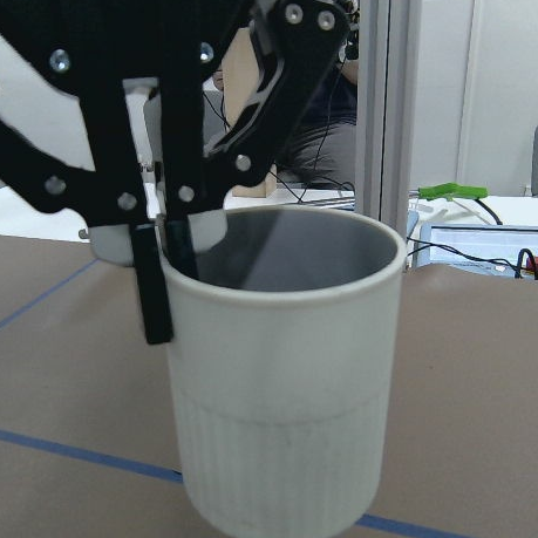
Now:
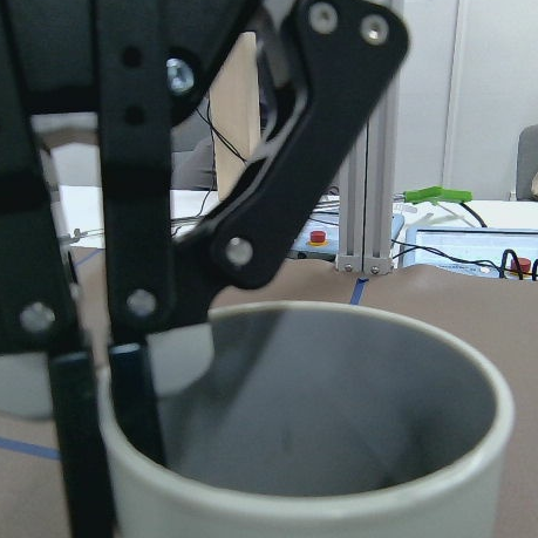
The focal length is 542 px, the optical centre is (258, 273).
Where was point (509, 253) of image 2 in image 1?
[525, 252]
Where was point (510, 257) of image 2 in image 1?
[526, 256]
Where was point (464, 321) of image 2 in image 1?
[478, 321]
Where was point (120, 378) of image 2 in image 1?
moved
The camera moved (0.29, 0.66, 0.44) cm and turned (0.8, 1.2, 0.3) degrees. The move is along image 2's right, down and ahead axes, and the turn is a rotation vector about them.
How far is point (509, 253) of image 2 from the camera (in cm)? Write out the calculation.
Match in image 1: (525, 252)
Lens distortion: small
With the camera's turn undone = (525, 252) rotated by (-0.8, -1.2, -0.3) degrees = (511, 258)
Shift in y = 258 - 253 = 5 px, too small to triangulate
Depth by eye ≈ 72.7 cm
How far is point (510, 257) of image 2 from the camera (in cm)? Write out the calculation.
Match in image 1: (526, 256)
Lens distortion: small
With the camera's turn undone = (526, 256) rotated by (-0.8, -1.2, -0.3) degrees = (512, 262)
Shift in y = 262 - 257 = 5 px, too small to triangulate
Depth by eye ≈ 74.1 cm
